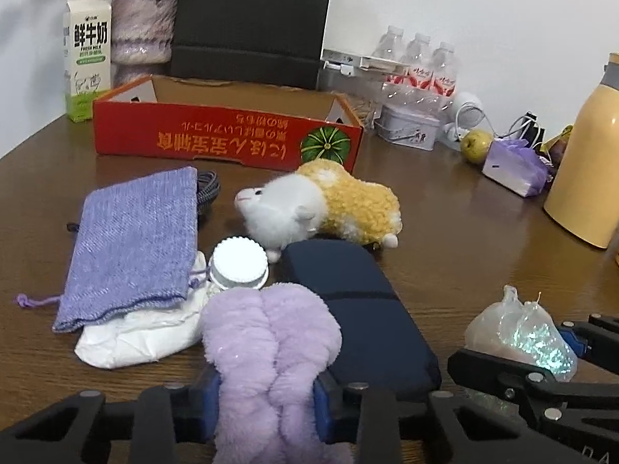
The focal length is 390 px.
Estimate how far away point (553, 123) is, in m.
0.724
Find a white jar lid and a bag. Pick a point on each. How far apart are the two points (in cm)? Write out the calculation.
White jar lid: at (241, 261), depth ≈ 24.9 cm
Bag: at (523, 334), depth ≈ 14.8 cm
Offset across the image ≈ 13.9 cm
Depth offset = 24.9 − 14.8 = 10.1 cm
Total distance = √(offset across the image² + depth offset²) = √(13.9² + 10.1²) = 17.2 cm
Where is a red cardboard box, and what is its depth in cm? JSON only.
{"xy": [228, 138], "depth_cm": 41.8}
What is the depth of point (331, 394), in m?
0.107
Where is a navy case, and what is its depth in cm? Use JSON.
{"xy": [358, 308], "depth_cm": 21.4}
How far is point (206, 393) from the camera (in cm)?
10.7
